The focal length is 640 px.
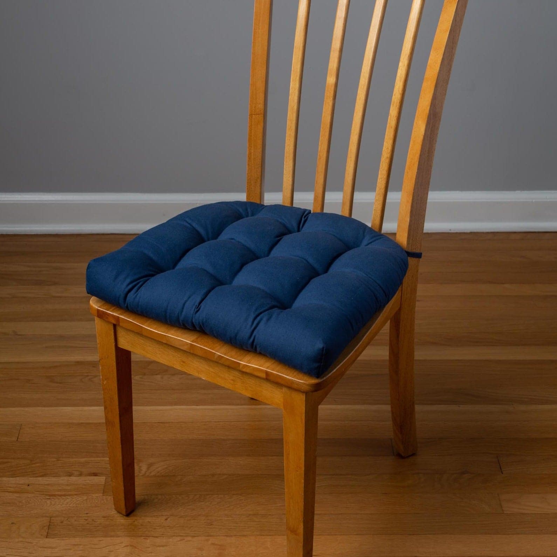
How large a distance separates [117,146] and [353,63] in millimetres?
813

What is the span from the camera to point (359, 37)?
6.42 ft

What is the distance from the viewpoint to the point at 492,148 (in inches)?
84.0

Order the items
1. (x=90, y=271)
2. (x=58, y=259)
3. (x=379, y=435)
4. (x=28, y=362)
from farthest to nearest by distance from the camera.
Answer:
(x=58, y=259)
(x=28, y=362)
(x=379, y=435)
(x=90, y=271)

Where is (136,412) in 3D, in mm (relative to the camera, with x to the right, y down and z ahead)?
(-298, 281, 1335)

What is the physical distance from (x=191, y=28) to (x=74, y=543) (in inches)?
59.7

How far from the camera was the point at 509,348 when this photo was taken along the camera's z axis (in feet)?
5.08

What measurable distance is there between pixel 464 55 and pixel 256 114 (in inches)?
44.7

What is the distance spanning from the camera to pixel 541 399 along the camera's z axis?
1.37 m

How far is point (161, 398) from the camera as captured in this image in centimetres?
137

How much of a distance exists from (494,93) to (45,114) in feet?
4.79

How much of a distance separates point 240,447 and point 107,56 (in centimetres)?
136

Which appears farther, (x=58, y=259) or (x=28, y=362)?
(x=58, y=259)

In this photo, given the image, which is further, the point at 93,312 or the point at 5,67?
the point at 5,67

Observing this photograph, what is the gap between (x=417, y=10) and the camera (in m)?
0.96

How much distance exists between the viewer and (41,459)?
1205 mm

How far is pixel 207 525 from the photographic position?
3.50 ft

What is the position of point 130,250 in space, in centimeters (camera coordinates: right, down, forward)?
(-22, -4, 93)

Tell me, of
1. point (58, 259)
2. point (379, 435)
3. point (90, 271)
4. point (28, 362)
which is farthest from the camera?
point (58, 259)

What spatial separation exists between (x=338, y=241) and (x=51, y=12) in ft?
4.74

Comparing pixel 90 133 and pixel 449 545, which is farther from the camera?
pixel 90 133

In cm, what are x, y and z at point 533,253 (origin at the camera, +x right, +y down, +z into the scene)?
(81, -8, 203)

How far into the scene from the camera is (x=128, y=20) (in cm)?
195
